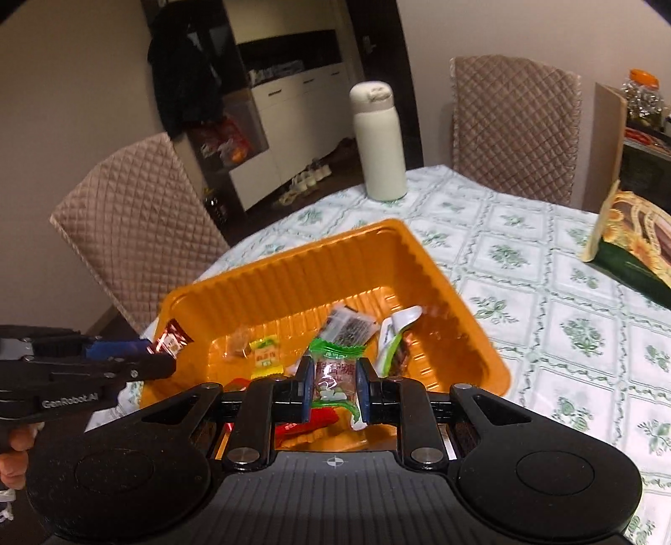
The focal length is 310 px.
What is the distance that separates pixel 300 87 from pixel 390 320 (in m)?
2.461

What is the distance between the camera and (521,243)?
1.121 feet

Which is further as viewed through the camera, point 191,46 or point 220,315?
point 191,46

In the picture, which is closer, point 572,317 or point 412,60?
point 572,317

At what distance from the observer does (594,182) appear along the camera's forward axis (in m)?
0.850

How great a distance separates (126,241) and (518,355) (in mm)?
928

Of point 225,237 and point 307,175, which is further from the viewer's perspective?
point 307,175

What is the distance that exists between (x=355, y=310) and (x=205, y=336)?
0.564 feet

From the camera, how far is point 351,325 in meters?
0.283

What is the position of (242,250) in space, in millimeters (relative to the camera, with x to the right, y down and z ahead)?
(-144, -62, 470)

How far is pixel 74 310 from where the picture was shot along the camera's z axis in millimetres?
1514

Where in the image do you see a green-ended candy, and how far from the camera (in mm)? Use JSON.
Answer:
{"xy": [334, 377], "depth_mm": 134}

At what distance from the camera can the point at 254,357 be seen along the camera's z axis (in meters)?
0.309

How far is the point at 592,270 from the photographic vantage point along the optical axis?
281 mm

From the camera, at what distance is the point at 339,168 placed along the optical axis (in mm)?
2517

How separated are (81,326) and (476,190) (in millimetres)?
2251

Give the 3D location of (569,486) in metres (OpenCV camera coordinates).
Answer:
(0.044, 0.037, 0.038)

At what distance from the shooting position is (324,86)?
90.94 inches
